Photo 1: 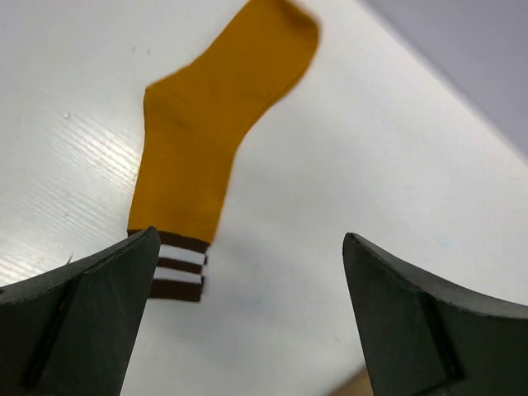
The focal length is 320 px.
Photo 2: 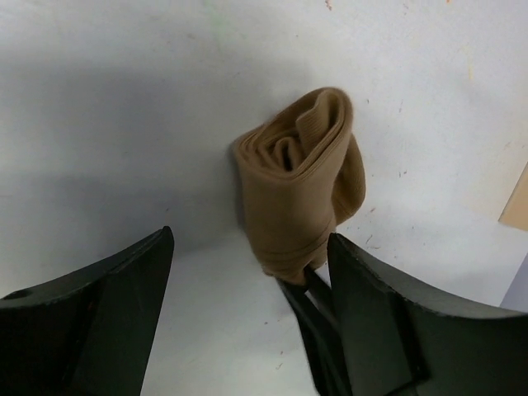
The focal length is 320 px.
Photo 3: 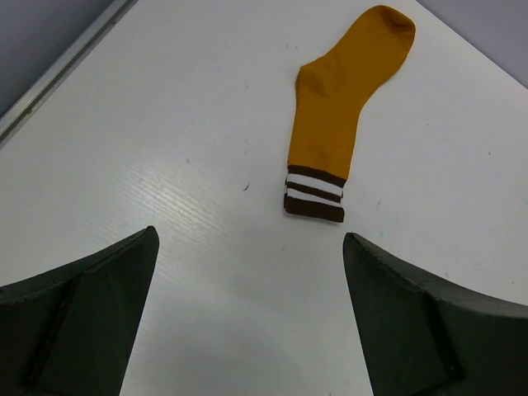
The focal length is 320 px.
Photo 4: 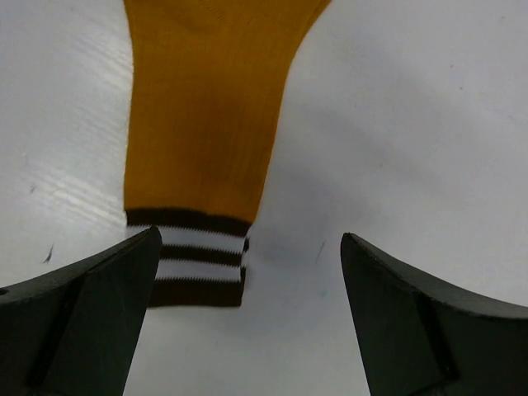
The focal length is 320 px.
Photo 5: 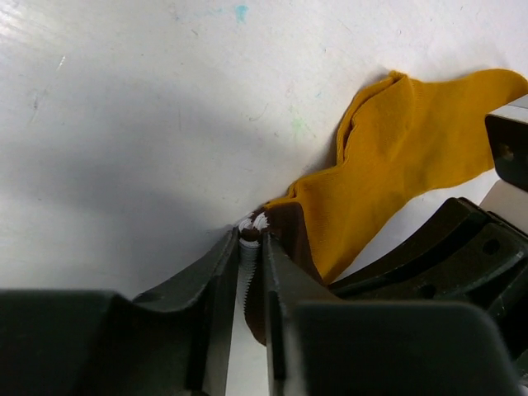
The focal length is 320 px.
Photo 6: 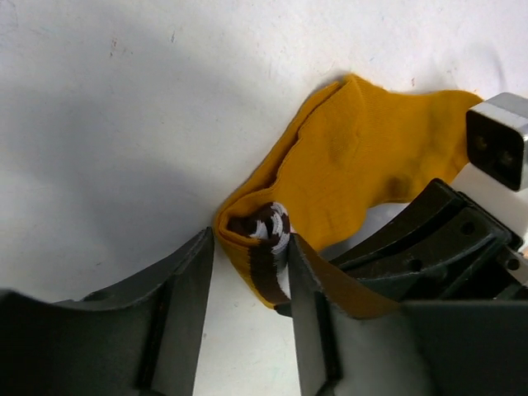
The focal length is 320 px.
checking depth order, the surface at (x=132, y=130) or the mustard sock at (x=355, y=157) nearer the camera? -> It's the surface at (x=132, y=130).
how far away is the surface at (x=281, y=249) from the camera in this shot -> About 5.6 inches.
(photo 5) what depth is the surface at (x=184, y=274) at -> Around 3.7 inches.
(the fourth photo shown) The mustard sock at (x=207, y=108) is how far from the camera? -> That's 6.9 inches.
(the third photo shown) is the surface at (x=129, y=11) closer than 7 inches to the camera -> No.
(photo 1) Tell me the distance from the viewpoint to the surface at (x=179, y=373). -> 12.0 inches or so.
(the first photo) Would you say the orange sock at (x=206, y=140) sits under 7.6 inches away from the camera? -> No.
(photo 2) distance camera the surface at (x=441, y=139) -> 10.6 inches, roughly.
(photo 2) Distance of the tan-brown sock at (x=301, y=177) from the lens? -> About 5.4 inches from the camera.
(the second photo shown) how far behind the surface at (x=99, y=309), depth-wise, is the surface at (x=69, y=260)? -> By about 2.2 inches.
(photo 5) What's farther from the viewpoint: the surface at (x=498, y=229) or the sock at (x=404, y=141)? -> Probably the sock at (x=404, y=141).
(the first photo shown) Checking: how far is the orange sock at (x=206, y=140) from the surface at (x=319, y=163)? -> That's roughly 5.0 inches.
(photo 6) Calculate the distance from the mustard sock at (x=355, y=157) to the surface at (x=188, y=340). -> The distance is about 5.6 inches.
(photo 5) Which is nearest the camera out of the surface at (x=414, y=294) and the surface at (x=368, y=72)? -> Closer: the surface at (x=414, y=294)
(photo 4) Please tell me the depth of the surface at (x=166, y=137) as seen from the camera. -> 6.9 inches or so.
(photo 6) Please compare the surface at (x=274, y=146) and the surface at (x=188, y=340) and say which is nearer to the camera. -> The surface at (x=188, y=340) is closest.
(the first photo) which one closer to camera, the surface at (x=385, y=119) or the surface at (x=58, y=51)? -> It's the surface at (x=58, y=51).
